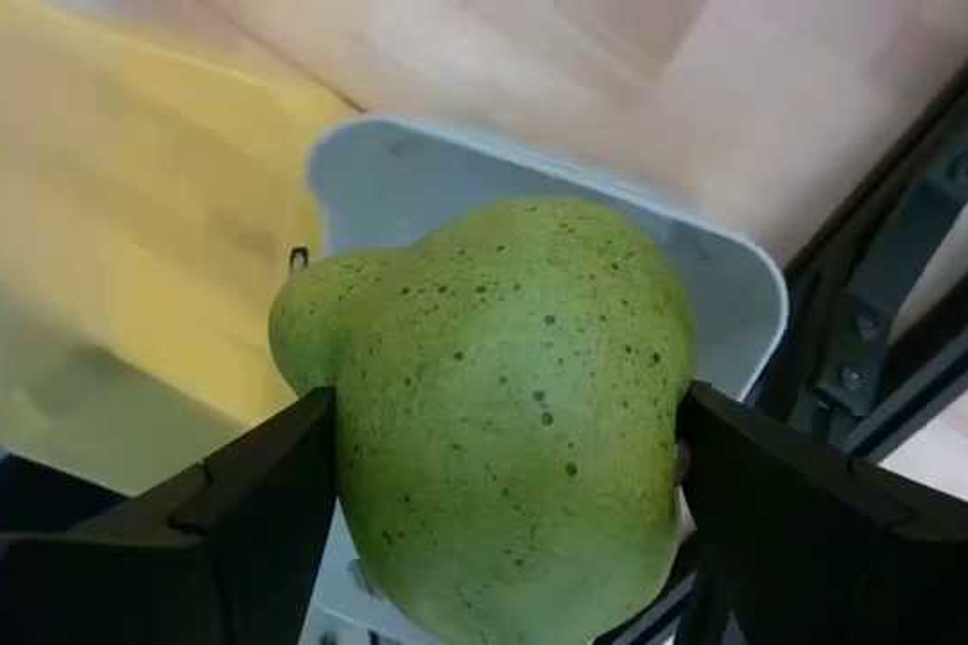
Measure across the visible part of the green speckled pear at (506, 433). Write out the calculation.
Physical size ≈ 6.1 cm
Edges: (340, 489), (692, 371)
Size in the image = √((692 − 340)² + (489 − 371)²) = 371 px
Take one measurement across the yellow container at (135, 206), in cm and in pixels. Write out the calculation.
Physical size ≈ 18.6 cm
Edges: (62, 469), (148, 38)
Size in the image = √((148 − 62)² + (469 − 38)²) = 439 px
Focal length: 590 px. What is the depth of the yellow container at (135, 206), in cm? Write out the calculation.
Distance = focal length × physical size ÷ size in the image = 590 × 18.6 ÷ 439 = 25.0 cm
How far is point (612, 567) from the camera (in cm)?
8.6
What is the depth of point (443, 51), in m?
0.22
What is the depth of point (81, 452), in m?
0.26
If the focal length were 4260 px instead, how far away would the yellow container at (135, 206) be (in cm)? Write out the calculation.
Distance = focal length × physical size ÷ size in the image = 4260 × 18.6 ÷ 439 = 180.5 cm
